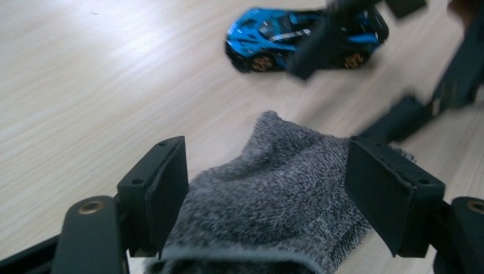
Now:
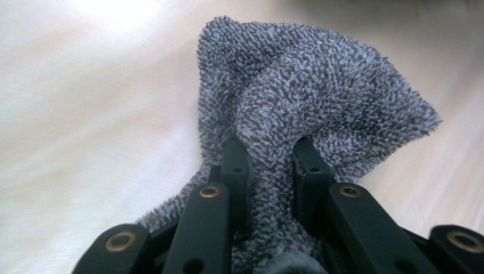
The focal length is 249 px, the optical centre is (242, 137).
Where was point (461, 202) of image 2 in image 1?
hidden
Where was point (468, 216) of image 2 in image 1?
hidden
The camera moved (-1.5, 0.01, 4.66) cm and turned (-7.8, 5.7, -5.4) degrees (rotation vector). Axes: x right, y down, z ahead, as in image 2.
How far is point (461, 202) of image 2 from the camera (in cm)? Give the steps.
In image 1: hidden, so can't triangulate
Depth by eye ≈ 15.3 cm
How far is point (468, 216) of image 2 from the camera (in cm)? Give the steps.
In image 1: hidden, so can't triangulate
Depth by eye ≈ 15.1 cm
